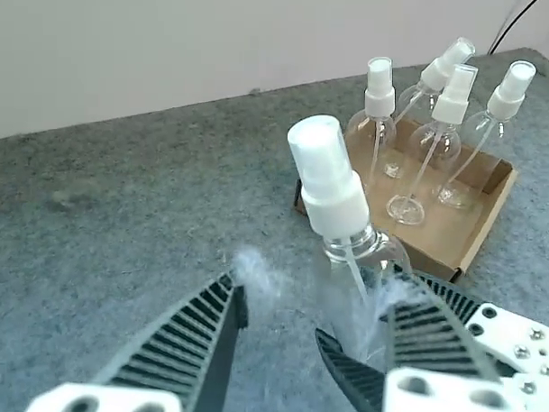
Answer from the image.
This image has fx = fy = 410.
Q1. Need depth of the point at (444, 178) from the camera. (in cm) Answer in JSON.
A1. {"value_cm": 41.8}

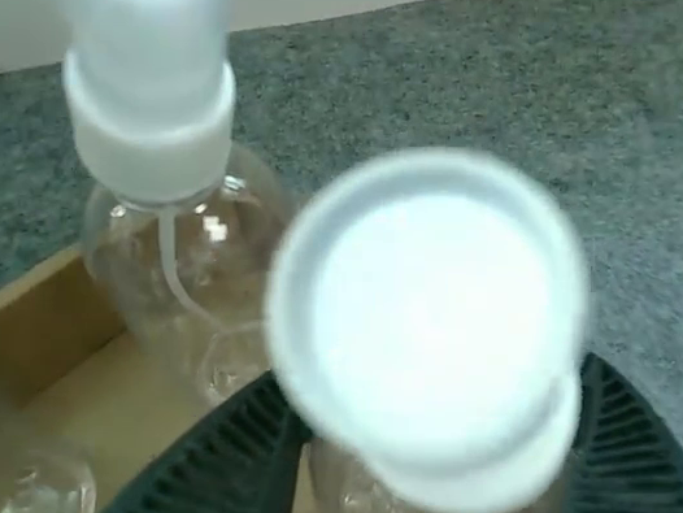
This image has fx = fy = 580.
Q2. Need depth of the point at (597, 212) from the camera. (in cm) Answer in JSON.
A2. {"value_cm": 21.9}

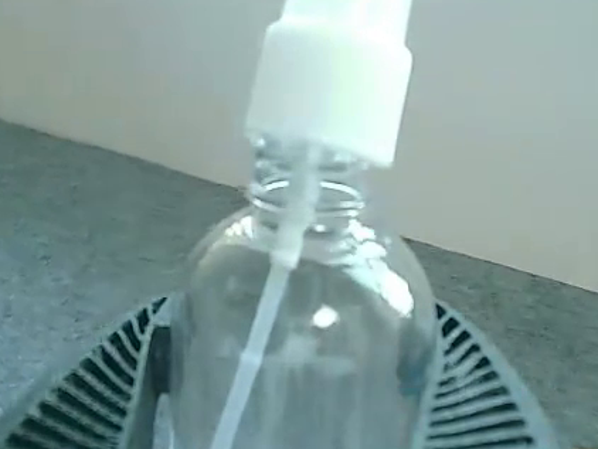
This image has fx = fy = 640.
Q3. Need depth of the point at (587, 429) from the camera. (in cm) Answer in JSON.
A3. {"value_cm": 36.0}

